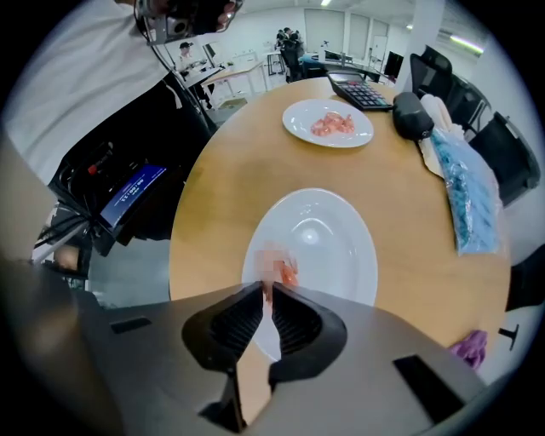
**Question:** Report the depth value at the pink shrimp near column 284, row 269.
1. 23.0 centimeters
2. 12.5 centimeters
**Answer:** 2

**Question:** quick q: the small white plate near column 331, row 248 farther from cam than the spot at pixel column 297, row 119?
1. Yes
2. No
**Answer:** 2

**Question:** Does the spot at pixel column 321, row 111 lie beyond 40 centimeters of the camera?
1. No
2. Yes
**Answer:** 1

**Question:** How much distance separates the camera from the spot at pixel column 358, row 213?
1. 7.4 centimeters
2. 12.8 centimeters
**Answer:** 2

